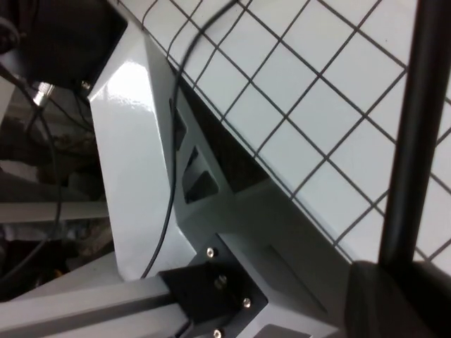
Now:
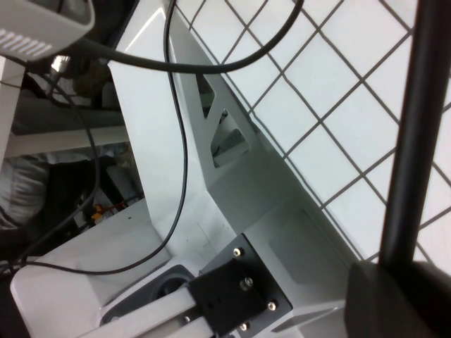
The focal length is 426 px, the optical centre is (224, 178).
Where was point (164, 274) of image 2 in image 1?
hidden
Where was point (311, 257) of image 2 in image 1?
[283, 278]
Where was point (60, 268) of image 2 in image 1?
hidden
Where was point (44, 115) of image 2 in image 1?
[8, 187]
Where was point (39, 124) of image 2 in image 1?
[2, 195]
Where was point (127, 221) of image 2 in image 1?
[92, 272]
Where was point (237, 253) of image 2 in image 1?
[211, 253]
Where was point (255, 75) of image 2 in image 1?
[226, 87]
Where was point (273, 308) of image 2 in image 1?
[248, 305]
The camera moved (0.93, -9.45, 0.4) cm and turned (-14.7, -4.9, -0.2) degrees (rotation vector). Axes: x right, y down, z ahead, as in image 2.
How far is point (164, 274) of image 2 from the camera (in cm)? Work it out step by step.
In image 1: hidden, so can't triangulate
Depth ~ 48.4 cm
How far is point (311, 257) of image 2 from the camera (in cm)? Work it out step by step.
In image 1: (283, 278)
Lens distortion: small
Corrected for the turn = (283, 278) rotated by (14.7, 4.9, 0.2) degrees = (319, 168)
Disparity in y = 168 - 257 = -89 px
Pixels from centre = 168 - 178 = -10 px
Depth = (focal length * move down - pixels from centre * move ahead) / disparity = (426 * (-9.45) - (-10) * 0.4) / (-89) = (-4025.7 - (-4)) / (-89) = -4021.7 / (-89) = 45.2 cm
